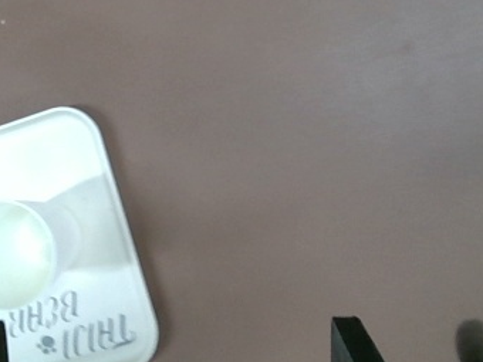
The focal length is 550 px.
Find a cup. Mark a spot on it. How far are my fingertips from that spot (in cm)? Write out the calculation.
Where the fingertips would meet: pixel (168, 327), depth ≈ 16.4 cm
Cup: pixel (17, 244), depth ≈ 45.8 cm
Forward = object depth − fingertip depth = 45.8 − 16.4 = 29.4 cm
Right of the fingertips ≈ -14.6 cm
Down from the fingertips ≈ 3.9 cm
Straight-line distance = √(forward² + right² + down²) = √(29.4² + (-14.6)² + 3.9²) = 33.1 cm
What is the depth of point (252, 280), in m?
0.436
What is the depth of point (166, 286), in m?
0.444
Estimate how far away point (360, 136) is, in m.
0.430
